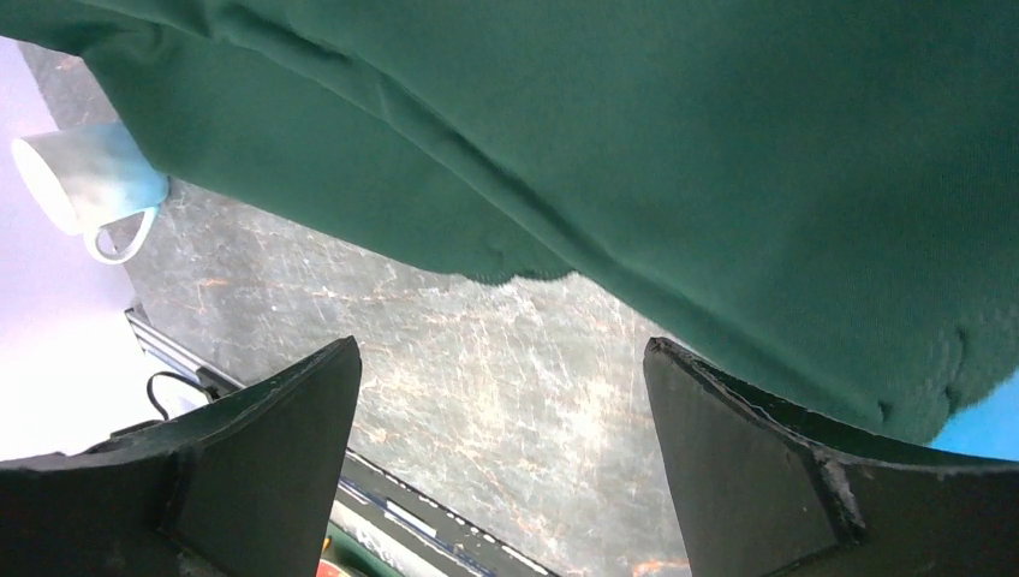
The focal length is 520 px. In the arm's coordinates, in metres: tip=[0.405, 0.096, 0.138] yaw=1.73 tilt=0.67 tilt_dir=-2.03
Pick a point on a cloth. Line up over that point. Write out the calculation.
Cloth: at (740, 155)
Where the gripper would land: (651, 212)
Error right in the image ~ 0.034 m
Error up in the image ~ 0.032 m
Image right, in the arm's axes = (cos(yaw), sin(yaw)) = (cos(1.73), sin(1.73)) = (-0.159, 0.987)
Image up, in the arm's axes = (-sin(yaw), cos(yaw)) = (-0.987, -0.159)
Move = error right * image right + error up * image up = 0.034 * (-0.159, 0.987) + 0.032 * (-0.987, -0.159) = (-0.037, 0.028) m
New position = tip + move = (0.405, 0.096) + (-0.037, 0.028) = (0.368, 0.124) m
Length of the move = sqrt((-0.037)**2 + 0.028**2) = 0.046 m
Lined up before moving (within 0.02 m)? 0.046 >= 0.02, so no
